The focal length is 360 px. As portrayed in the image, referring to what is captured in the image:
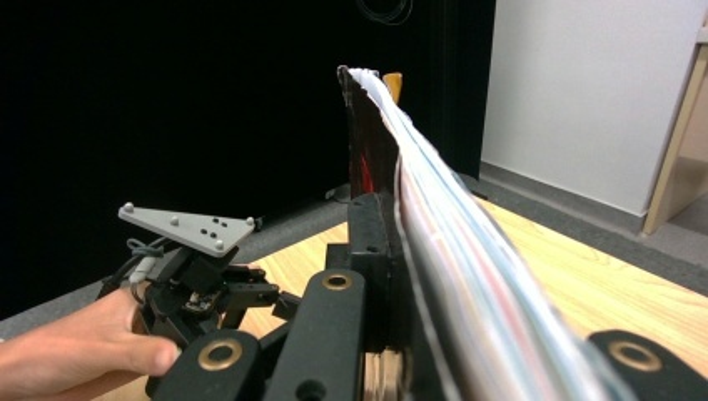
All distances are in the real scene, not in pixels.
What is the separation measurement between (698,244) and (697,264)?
12.8cm

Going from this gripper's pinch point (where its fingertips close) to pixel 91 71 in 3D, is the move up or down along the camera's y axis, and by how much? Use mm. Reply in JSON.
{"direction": "up", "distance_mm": 373}

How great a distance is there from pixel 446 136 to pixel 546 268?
1.29 m

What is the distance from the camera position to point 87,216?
1172 mm

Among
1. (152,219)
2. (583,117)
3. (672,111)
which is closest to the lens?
(152,219)

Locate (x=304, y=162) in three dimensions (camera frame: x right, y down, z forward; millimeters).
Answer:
(-211, -162, 1582)

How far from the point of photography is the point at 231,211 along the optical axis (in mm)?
1474

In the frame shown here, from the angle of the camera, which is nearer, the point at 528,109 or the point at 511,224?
the point at 511,224

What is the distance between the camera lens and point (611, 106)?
1.28 meters

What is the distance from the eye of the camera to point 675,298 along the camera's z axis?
37.3cm

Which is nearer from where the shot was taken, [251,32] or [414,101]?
[251,32]

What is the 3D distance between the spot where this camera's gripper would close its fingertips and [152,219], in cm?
19.4

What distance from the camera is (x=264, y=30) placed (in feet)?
4.11

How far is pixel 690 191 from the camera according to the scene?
1407mm

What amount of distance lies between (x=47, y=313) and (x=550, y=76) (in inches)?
80.03

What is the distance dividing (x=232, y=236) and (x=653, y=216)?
1575mm

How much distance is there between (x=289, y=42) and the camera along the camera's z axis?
1317 mm

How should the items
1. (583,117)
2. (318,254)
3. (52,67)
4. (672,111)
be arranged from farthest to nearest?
(583,117)
(672,111)
(52,67)
(318,254)

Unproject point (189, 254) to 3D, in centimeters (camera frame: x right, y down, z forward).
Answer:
(-11.2, 3.8, 24.9)

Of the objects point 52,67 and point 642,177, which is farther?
point 642,177

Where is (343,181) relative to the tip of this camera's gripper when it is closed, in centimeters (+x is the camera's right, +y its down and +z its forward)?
(-5.8, -10.0, 168.0)

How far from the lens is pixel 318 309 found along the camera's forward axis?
6.6 cm

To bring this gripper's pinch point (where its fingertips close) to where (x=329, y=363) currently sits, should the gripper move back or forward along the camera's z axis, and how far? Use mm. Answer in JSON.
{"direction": "back", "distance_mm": 57}

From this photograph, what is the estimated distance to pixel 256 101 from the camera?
1.34 meters

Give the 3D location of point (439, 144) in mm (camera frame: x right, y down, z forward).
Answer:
(402, -258, 1683)

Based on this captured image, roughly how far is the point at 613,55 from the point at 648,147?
337 mm

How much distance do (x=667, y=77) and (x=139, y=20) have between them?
1.60m
